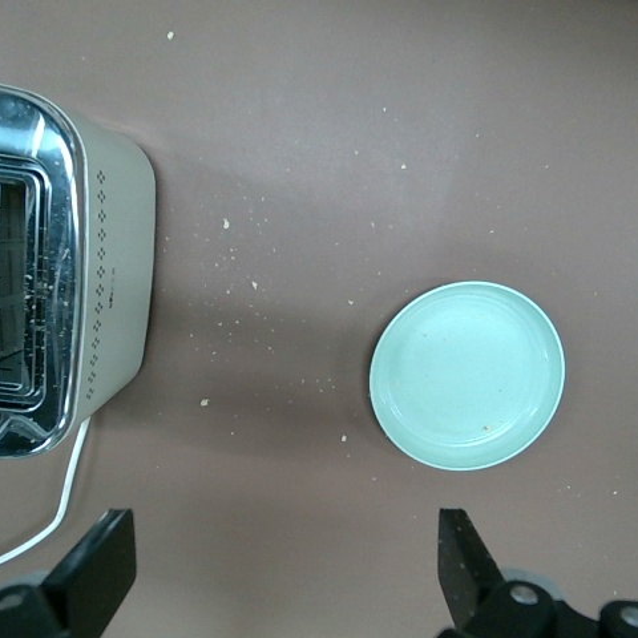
- which nearer the blue plate at column 468, row 364 vs the toaster: the toaster
- object width the blue plate at column 468, row 364: 200mm
